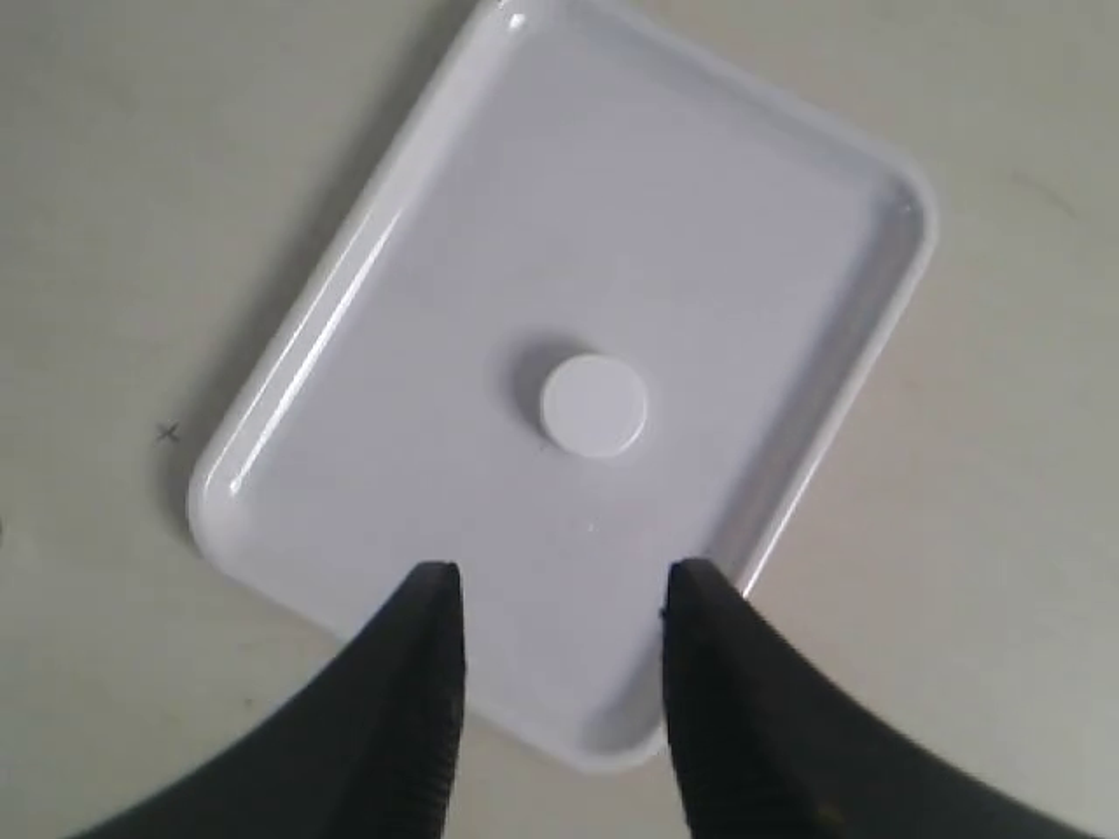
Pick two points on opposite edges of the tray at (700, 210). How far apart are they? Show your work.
True size: about 21.1 cm
Opposite edges: (312, 224), (798, 498)
Size in the image = sqrt((798 - 312)^2 + (498 - 224)^2) = 558 px
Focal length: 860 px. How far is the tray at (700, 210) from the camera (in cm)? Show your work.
Depth = focal length * true size / size in the image = 860 * 21.1 / 558 = 32.5 cm
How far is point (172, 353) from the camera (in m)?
0.328
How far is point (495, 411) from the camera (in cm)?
32.6
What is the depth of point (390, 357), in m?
0.328
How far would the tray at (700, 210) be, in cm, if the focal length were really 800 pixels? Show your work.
Depth = focal length * true size / size in the image = 800 * 21.1 / 558 = 30.3 cm
